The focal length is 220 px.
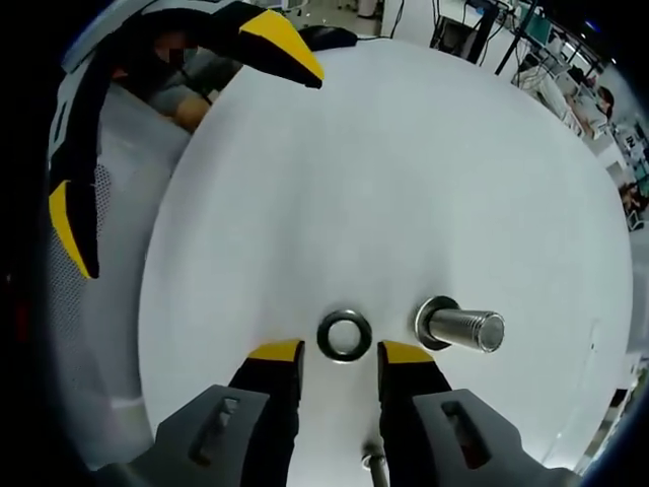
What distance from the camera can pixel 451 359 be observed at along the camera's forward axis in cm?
12.2

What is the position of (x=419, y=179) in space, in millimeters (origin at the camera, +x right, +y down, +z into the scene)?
(69, -55, 155)

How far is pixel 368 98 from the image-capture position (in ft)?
0.586

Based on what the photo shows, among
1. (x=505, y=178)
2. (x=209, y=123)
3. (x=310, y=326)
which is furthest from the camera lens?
(x=209, y=123)

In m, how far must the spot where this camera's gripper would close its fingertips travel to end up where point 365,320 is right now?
0.024

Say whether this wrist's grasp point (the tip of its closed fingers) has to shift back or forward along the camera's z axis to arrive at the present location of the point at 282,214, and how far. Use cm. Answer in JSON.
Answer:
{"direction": "forward", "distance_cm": 2.5}

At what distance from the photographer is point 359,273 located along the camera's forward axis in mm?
139

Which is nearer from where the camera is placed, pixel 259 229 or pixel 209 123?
pixel 259 229

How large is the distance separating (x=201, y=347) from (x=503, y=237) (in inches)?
10.27

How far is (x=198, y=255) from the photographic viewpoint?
5.75 inches

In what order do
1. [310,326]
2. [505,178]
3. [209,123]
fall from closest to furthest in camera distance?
1. [310,326]
2. [505,178]
3. [209,123]

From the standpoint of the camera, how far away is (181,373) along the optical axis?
0.123m

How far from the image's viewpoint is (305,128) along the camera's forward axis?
0.170 m

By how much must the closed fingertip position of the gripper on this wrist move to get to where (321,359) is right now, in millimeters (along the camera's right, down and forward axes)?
(-11, 11, 2)

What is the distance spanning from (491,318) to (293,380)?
0.083 metres

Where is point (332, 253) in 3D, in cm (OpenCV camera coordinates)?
(0.0, 0.3, 14.3)

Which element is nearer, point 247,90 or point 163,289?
point 163,289

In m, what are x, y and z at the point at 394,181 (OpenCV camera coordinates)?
(0.048, -0.052, 0.155)

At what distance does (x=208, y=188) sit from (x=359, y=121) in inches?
5.79

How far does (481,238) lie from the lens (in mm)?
142

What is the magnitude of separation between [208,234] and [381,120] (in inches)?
7.12

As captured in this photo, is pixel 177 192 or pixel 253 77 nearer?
pixel 177 192

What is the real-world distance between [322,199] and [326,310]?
3.06 inches

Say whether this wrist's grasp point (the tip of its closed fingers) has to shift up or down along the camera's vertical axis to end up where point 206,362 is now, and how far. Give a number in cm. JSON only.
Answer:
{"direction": "down", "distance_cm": 2.5}

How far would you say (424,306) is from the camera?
0.413 ft

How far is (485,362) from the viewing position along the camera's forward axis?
0.119 metres

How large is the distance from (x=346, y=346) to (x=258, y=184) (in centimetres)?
13.6
